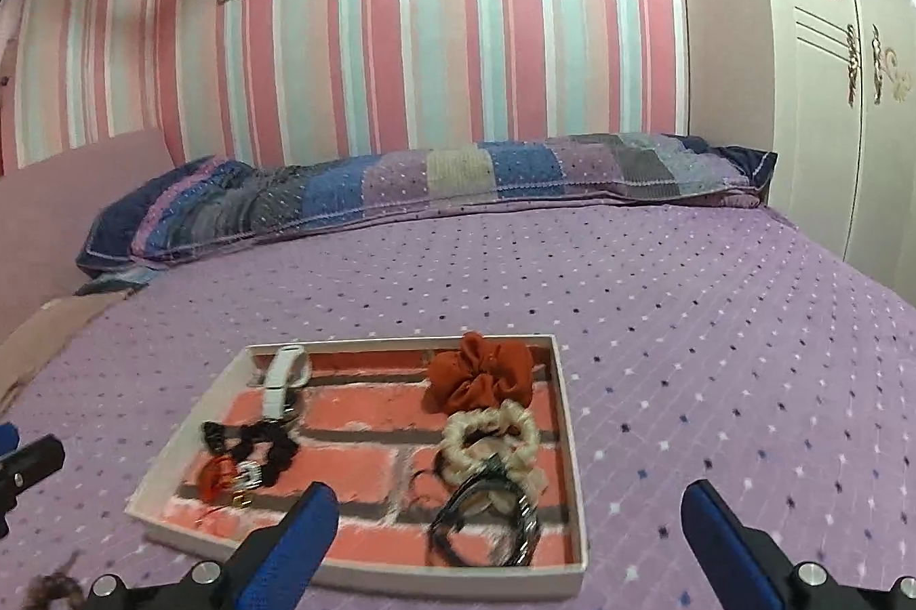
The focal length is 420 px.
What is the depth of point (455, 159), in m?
0.964
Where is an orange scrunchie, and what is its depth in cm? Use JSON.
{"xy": [477, 375], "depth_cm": 35.7}
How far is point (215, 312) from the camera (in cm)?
59.1
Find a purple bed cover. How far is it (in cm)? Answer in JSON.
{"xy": [726, 351], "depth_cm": 40.7}
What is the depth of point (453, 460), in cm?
27.6
